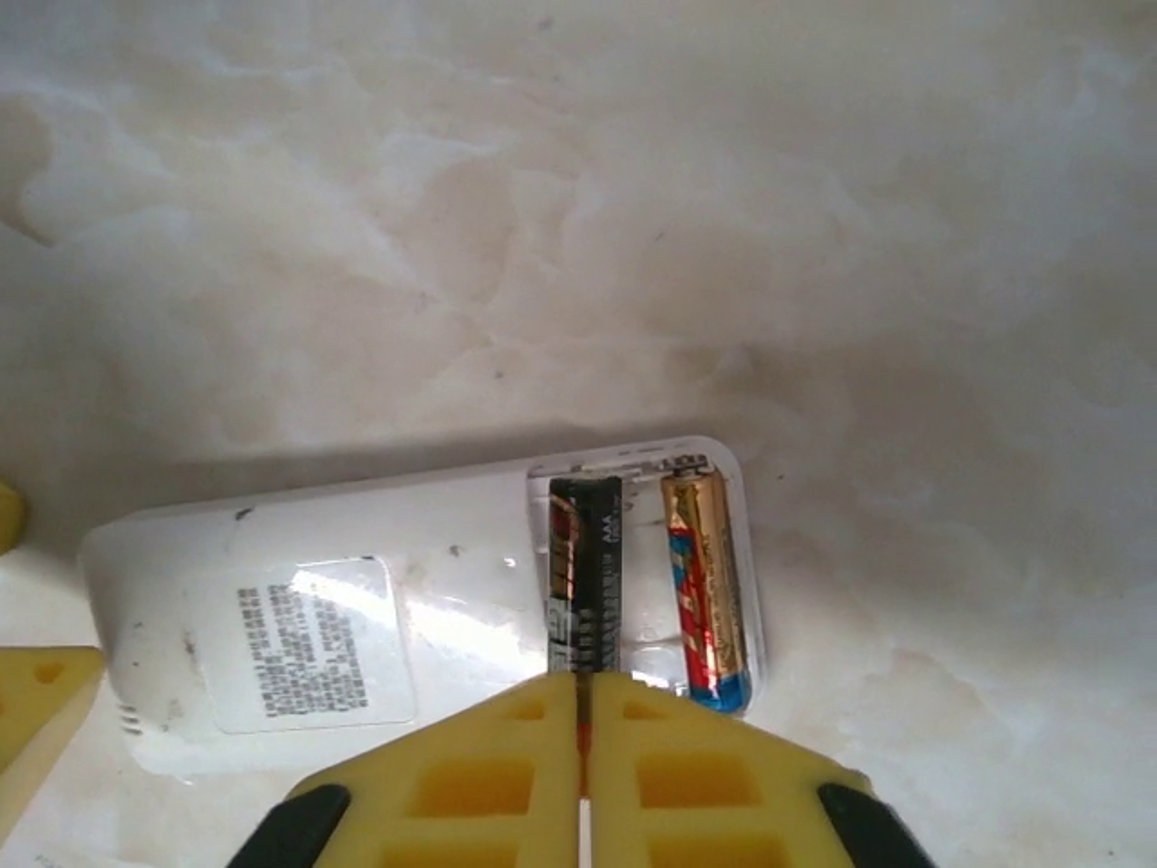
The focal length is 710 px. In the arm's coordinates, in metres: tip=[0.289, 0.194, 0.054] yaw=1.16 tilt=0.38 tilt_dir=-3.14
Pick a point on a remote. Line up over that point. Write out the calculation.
Remote: pixel (362, 543)
Spot straight below the gripper: (606, 640)
Error right in the picture ≈ -0.044 m
Error up in the picture ≈ 0.014 m
Picture right, in the arm's axes = (cos(yaw), sin(yaw)) = (cos(1.16), sin(1.16)) = (0.399, 0.917)
Picture up, in the arm's axes = (-sin(yaw), cos(yaw)) = (-0.917, 0.399)
Move = error right × picture right + error up × picture up = -0.044 × (0.399, 0.917) + 0.014 × (-0.917, 0.399) = (-0.030, -0.035) m
Goal = tip + move = (0.289, 0.194) + (-0.030, -0.035) = (0.259, 0.159) m
Length of the move = √((-0.030)² + (-0.035)²) = 0.046 m
Lined up to begin with (within 0.02 m)? 0.046 ≥ 0.02, so no
